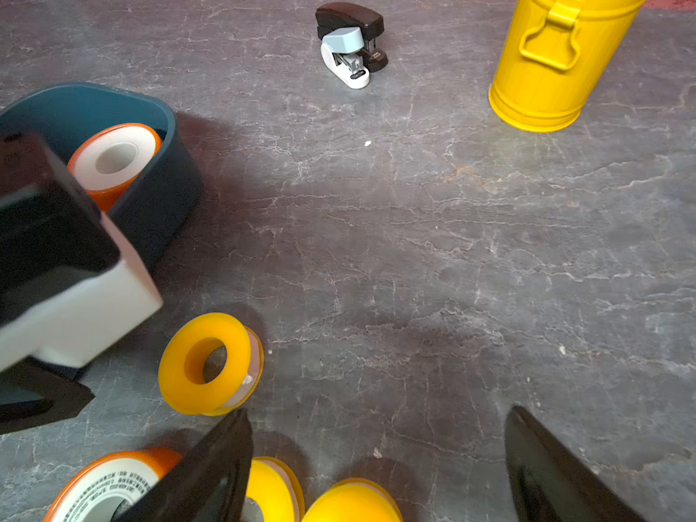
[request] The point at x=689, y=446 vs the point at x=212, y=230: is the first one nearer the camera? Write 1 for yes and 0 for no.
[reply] 1
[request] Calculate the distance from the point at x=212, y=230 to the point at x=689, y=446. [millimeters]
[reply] 363
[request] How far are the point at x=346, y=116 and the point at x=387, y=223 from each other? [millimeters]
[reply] 135
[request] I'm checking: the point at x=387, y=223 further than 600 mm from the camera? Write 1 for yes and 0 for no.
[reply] 0
